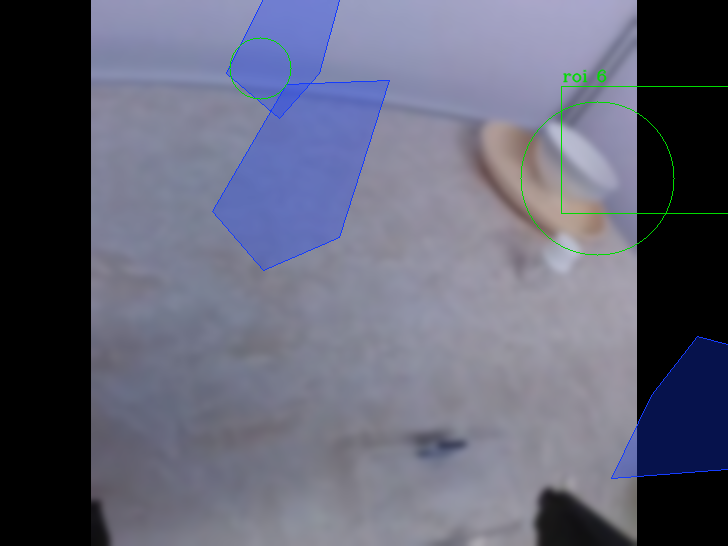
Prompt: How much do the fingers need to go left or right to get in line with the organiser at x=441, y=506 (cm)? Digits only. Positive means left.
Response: -7.6

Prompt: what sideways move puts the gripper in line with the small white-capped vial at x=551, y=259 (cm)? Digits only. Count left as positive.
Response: -21.4

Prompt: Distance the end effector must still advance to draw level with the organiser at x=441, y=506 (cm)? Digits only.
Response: 13.0

